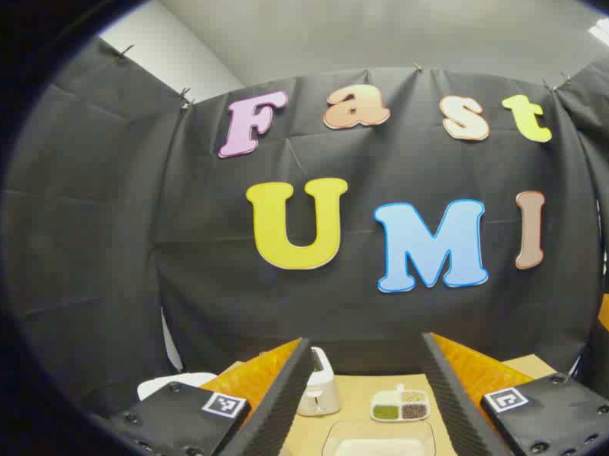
Query: Work out which of the spot near (319, 392) and pixel (440, 126) is closer to the camera. Answer in JSON.
Result: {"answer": "spot near (319, 392)"}
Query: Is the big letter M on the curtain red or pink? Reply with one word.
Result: Blue
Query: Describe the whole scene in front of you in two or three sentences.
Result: A black cloth backdrop hangs behind a light tan table, with colourful letters on it spelling "Fast UMI". On the table are a white appliance, a clear container and a small sectioned tray holding what look like green and brown bits. Your two gripper fingers, with orange parts and square black-and-white markers, reach in from the bottom of the view.
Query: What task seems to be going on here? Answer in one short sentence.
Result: The gripper is held open over a table of items, but no clear task is under way yet.
Query: Would you say pixel (207, 79) or pixel (522, 225) is farther from the camera? Answer in JSON.
Result: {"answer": "pixel (207, 79)"}
